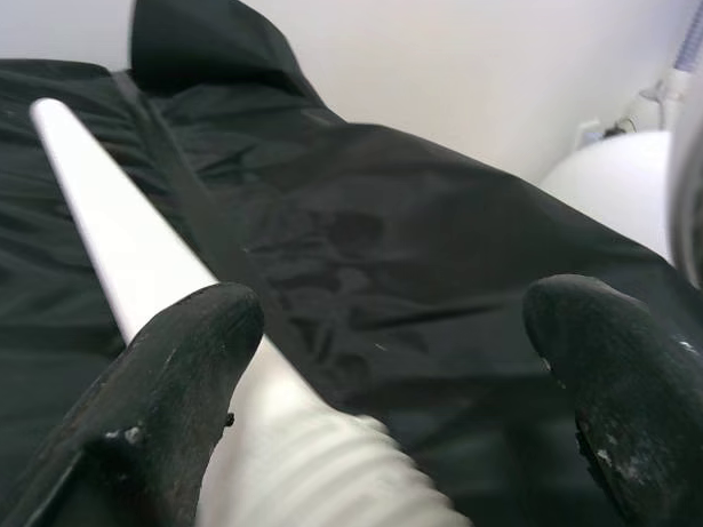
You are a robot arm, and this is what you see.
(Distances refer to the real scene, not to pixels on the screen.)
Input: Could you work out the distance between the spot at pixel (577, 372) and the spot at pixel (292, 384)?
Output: Approx. 0.063 m
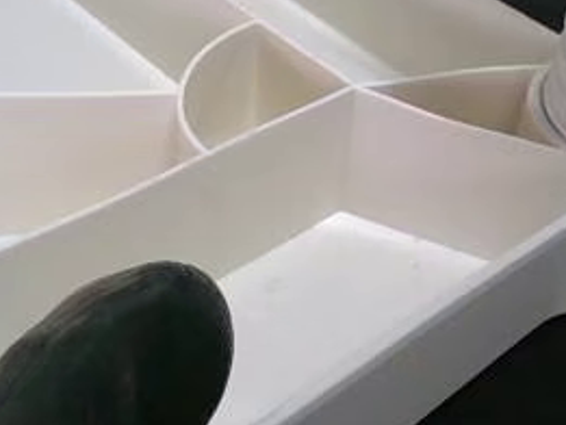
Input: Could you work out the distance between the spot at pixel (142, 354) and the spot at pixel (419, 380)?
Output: Approx. 0.052 m
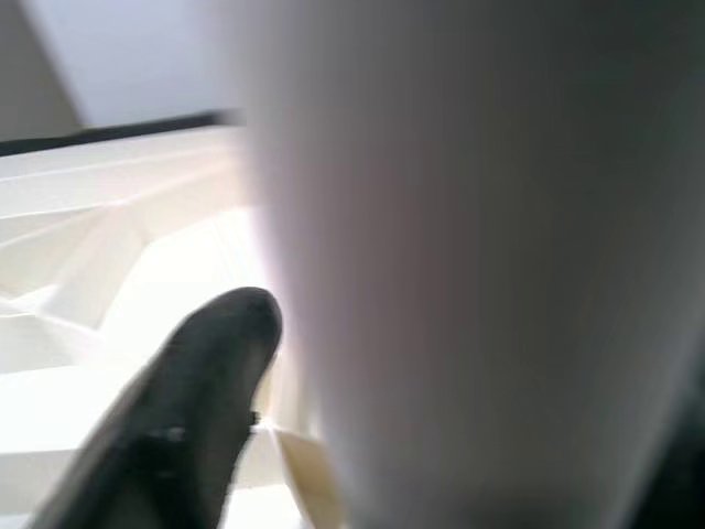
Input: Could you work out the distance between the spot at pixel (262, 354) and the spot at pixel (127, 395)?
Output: Approx. 0.026 m
